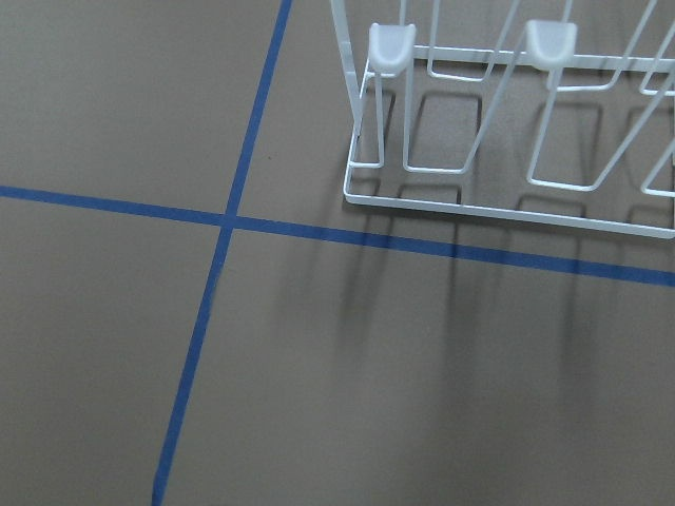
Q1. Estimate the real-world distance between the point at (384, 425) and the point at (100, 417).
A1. It comes to 8.1 in.

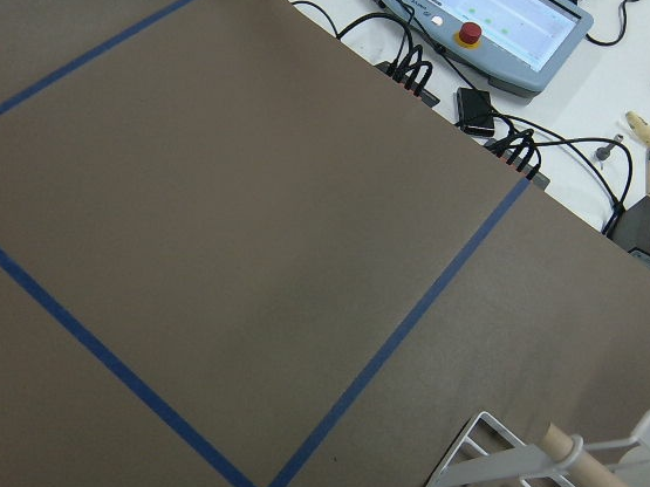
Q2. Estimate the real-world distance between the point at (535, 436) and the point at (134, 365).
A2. It comes to 12.7 in.

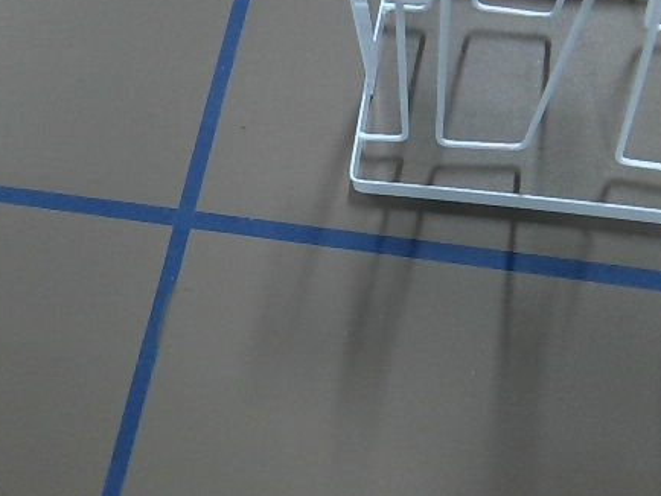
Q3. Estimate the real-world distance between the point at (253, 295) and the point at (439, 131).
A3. It comes to 4.9 in.

